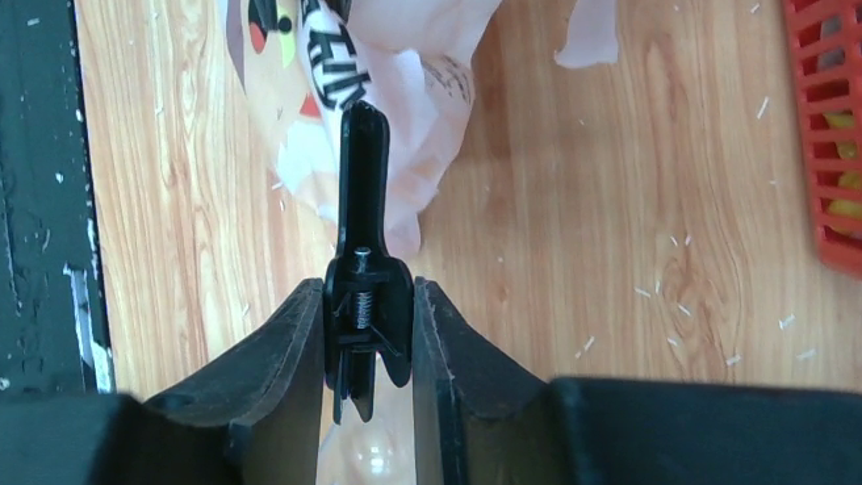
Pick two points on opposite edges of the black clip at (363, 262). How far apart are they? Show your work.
Physical size: about 1.8 cm
Edge pixels: (331, 262), (402, 262)
Size in pixels = 402 - 331 = 71 px
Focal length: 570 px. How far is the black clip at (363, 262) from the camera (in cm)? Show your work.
Distance from the camera = focal length * physical size / size in pixels = 570 * 1.8 / 71 = 14.5 cm
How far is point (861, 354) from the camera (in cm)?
30.8
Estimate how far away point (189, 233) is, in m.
0.367
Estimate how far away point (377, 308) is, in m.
0.148
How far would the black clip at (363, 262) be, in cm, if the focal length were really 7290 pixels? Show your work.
Distance from the camera = focal length * physical size / size in pixels = 7290 * 1.8 / 71 = 184.8 cm
